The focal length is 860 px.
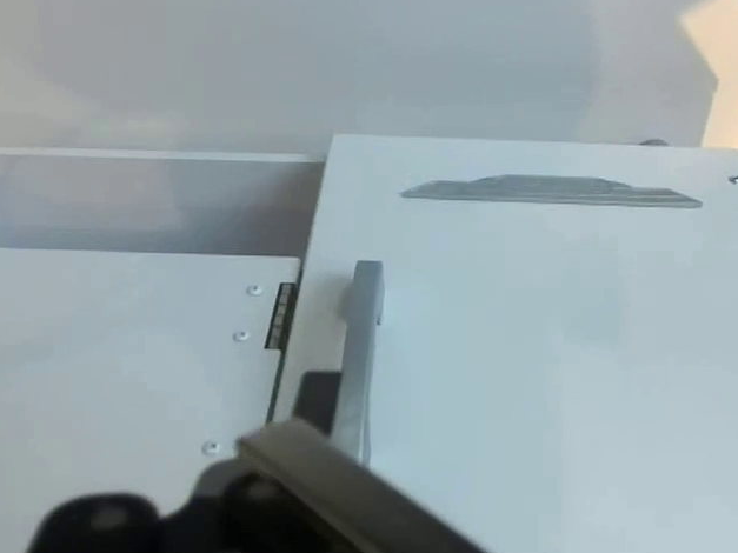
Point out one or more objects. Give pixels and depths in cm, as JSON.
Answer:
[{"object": "handle", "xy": [363, 350], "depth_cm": 37.3}]

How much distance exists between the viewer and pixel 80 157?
1.789ft

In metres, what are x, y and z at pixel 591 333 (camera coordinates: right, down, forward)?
(0.105, 0.027, 0.401)

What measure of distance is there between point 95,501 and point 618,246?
15.34 inches

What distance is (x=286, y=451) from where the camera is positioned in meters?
0.12

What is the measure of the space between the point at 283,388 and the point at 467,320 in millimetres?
95

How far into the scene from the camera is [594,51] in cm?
54.0

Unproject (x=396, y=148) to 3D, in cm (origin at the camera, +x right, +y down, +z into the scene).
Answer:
(1.7, -7.9, 53.3)

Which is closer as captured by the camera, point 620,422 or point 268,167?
point 620,422

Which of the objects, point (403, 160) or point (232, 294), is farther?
point (403, 160)

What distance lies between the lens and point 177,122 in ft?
1.98

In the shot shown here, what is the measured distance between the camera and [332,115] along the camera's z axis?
58.9cm

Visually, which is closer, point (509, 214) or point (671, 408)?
point (671, 408)

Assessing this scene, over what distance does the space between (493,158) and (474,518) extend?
10.59 inches

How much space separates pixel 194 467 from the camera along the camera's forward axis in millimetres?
345

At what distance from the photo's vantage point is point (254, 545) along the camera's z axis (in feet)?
0.34

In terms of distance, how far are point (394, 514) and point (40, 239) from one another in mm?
543

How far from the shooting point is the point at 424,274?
0.44 m
